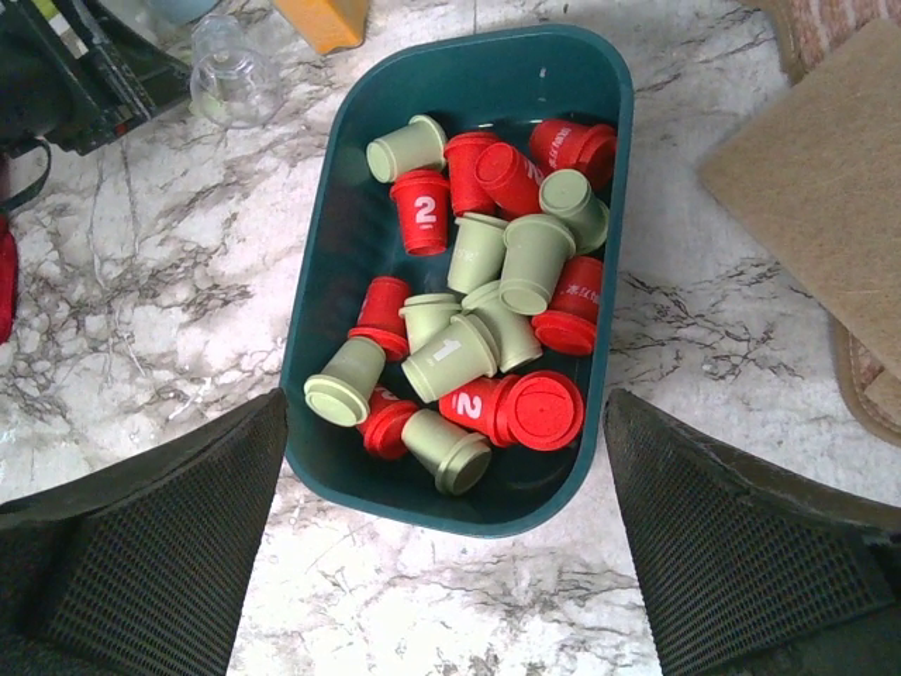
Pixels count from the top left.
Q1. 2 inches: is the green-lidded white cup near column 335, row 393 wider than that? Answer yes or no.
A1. no

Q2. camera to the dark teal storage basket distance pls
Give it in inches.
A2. ~11.9 inches

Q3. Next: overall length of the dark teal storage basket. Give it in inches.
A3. ~9.6 inches

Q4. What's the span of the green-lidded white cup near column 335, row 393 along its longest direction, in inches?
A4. ~1.9 inches

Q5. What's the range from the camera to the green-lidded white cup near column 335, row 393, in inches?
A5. ~11.0 inches

